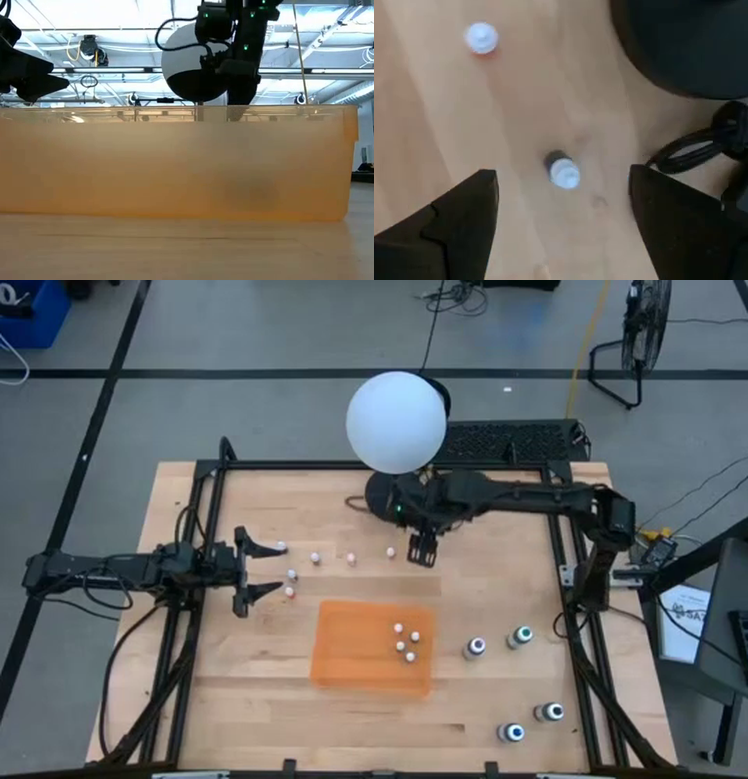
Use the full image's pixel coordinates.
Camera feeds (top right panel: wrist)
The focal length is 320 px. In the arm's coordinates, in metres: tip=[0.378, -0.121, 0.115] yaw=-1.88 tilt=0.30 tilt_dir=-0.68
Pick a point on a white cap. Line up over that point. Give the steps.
White cap: at (562, 172)
Where the gripper would land: (532, 135)
Offset right in the image ≈ 0.015 m
Offset up in the image ≈ -0.018 m
Image right, in the arm's axes = (cos(yaw), sin(yaw)) = (cos(-1.88), sin(-1.88)) = (-0.304, -0.953)
Image up, in the arm's axes = (-sin(yaw), cos(yaw)) = (0.953, -0.304)
Move = offset right × image right + offset up × image up = 0.015 × (-0.304, -0.953) + (-0.018) × (0.953, -0.304) = (-0.022, -0.009) m
Target = tip + move = (0.378, -0.121) + (-0.022, -0.009) = (0.356, -0.130) m
Distance to move = √((-0.022)² + (-0.009)²) = 0.024 m
Lined up before the move (within 0.02 m)? 0.024 ≥ 0.02, so no
